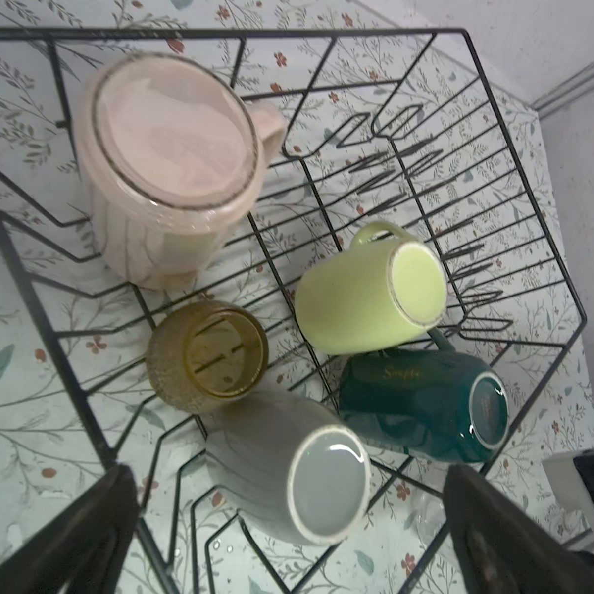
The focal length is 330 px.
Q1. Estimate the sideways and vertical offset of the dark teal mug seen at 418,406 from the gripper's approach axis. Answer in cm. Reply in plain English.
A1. You'd move 8.9cm right and 8.1cm down.

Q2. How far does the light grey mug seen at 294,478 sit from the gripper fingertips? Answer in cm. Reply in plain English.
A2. The gap is 7.4cm.

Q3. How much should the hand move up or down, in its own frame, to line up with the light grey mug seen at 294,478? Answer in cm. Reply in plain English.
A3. Shift 5.9cm down.

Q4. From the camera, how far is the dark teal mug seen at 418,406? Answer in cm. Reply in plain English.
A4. 23.1cm or so.

